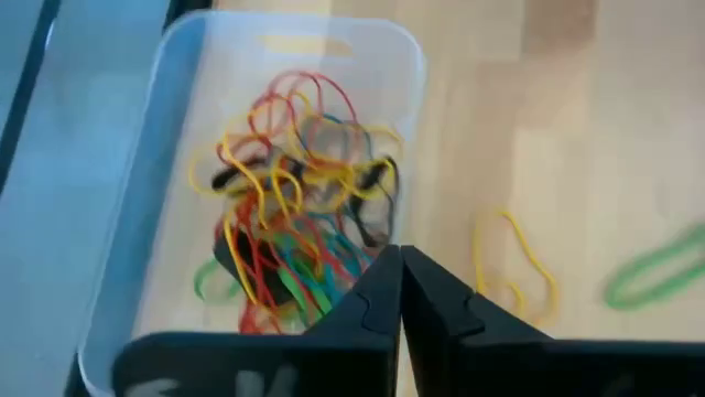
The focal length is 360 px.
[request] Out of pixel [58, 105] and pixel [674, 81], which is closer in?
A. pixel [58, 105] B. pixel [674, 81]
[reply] B
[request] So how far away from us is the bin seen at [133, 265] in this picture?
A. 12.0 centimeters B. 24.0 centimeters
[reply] B
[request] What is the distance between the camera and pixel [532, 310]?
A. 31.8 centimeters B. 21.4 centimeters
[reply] B
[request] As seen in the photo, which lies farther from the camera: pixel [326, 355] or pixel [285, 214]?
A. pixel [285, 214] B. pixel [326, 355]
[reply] A
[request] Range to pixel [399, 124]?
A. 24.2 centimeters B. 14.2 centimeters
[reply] A
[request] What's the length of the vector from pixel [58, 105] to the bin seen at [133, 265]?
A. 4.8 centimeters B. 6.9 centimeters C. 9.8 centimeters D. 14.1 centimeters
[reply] D
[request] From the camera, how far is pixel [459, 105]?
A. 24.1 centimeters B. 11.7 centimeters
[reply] A
